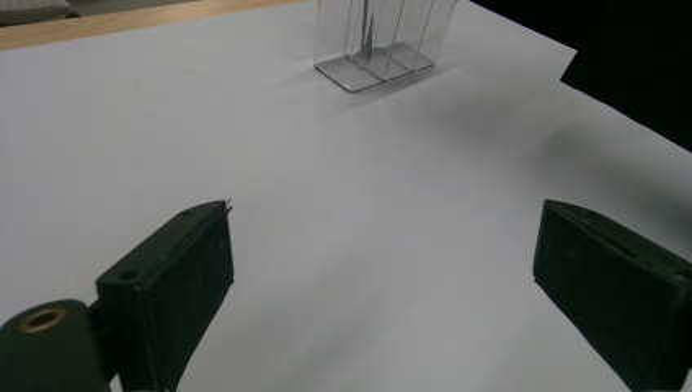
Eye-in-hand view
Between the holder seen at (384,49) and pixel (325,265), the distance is 8 in.
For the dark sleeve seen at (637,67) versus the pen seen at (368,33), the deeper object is the pen.
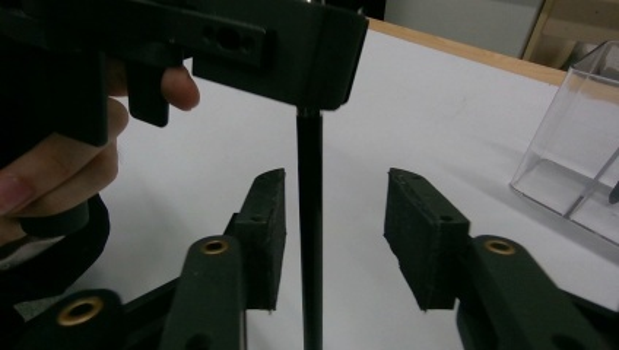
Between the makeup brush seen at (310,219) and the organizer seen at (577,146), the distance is 8 in.
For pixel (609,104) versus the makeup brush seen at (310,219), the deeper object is pixel (609,104).
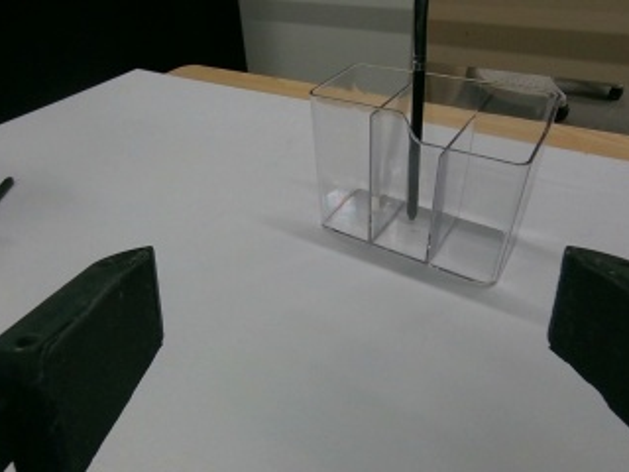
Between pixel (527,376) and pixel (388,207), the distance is 5 in.
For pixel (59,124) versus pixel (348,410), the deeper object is pixel (59,124).
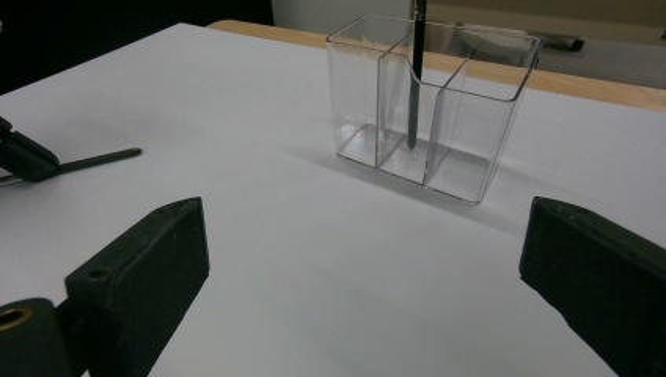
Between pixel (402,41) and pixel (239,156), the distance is 7 in.
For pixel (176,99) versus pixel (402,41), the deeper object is pixel (176,99).
